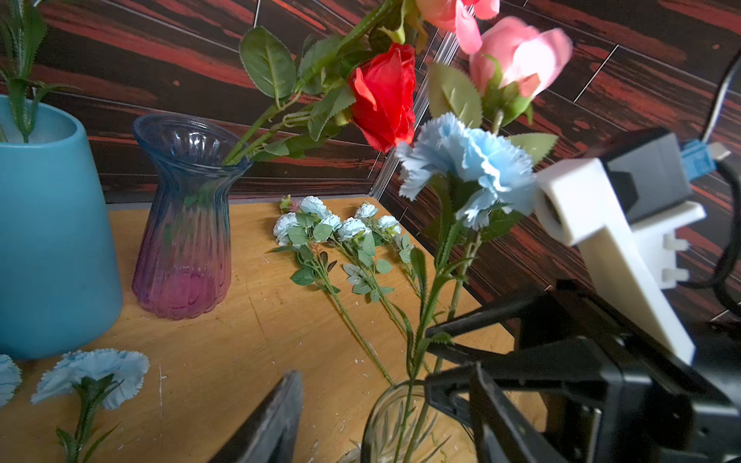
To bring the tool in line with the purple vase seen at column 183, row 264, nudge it left.
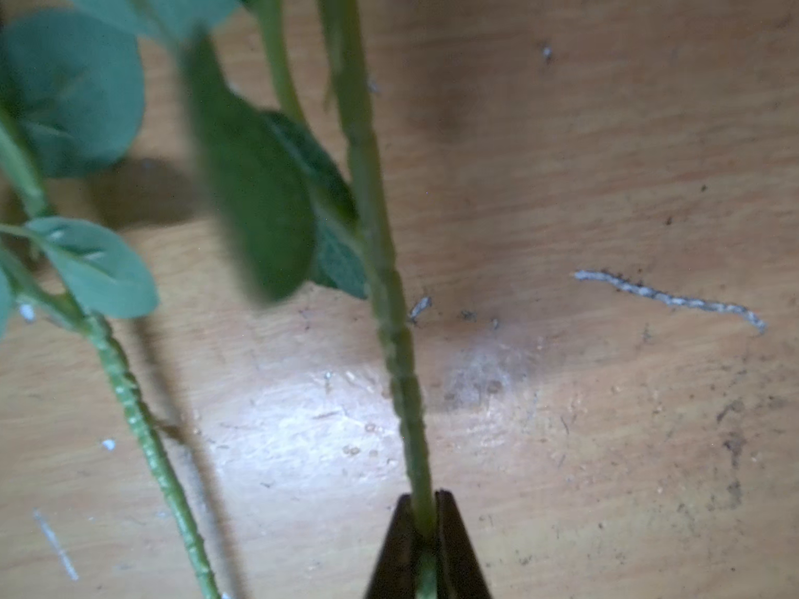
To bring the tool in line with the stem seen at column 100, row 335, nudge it left.
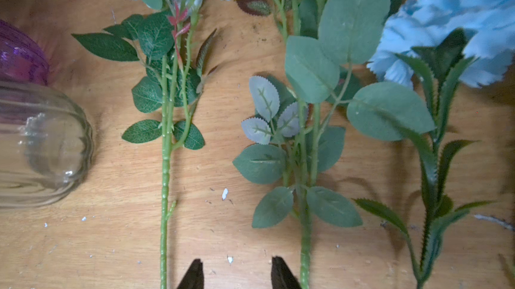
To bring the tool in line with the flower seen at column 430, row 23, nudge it right.
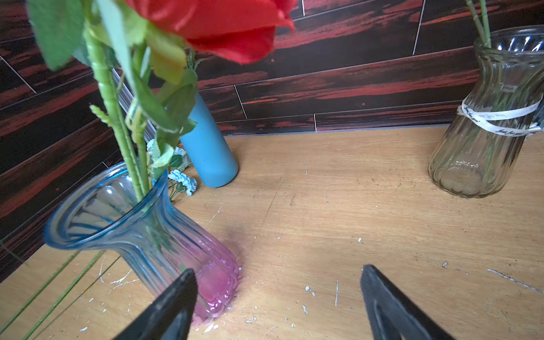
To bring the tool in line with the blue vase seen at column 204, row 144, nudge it left.
